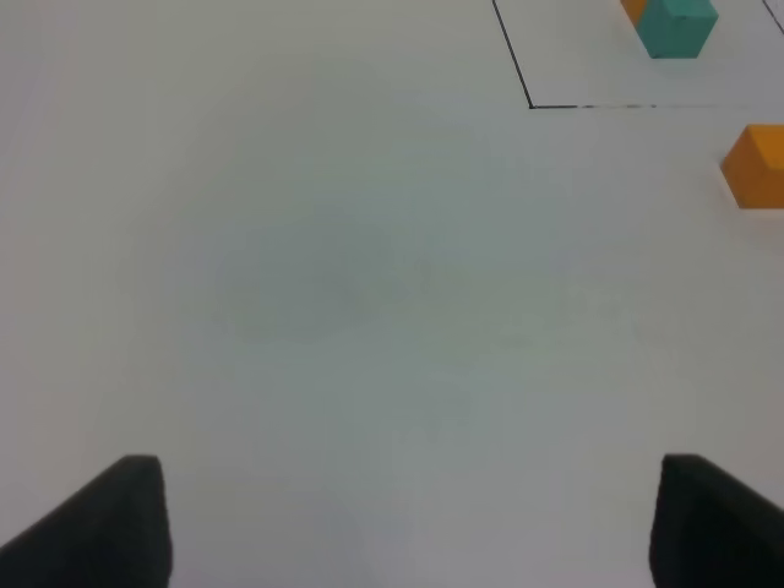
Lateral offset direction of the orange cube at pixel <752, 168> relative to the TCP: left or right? right
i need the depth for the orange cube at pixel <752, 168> 481 mm
